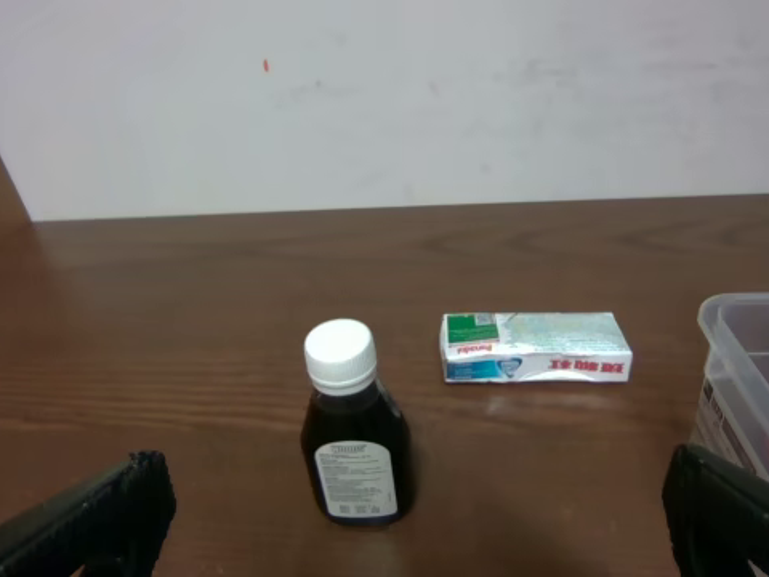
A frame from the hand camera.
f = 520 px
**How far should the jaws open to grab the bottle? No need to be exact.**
47 mm

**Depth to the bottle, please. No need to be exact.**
231 mm

